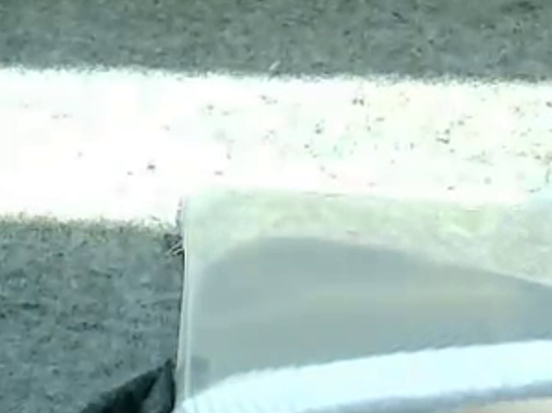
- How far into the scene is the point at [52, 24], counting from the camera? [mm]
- 340 millimeters.
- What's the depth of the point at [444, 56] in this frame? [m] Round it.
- 0.34 meters.
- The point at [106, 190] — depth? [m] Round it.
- 0.30 meters.
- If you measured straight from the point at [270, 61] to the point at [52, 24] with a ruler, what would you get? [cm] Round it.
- 9 centimeters.
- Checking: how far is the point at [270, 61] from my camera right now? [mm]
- 338 millimeters.
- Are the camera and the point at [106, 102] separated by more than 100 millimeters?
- Yes.
